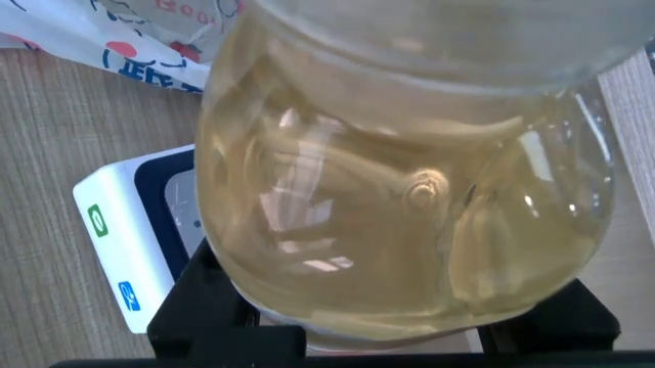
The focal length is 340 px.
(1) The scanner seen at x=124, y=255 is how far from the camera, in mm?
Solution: Close to 174 mm.
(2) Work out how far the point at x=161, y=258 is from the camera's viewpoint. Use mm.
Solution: Maybe 170 mm.
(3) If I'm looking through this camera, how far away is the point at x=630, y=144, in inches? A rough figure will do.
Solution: The point at x=630, y=144 sits about 9 in away.
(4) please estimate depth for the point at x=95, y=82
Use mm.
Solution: 222 mm or so.
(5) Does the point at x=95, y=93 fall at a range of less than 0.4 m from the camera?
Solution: Yes.
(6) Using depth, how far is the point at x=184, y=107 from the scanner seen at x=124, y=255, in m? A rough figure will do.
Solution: The distance is about 0.13 m.
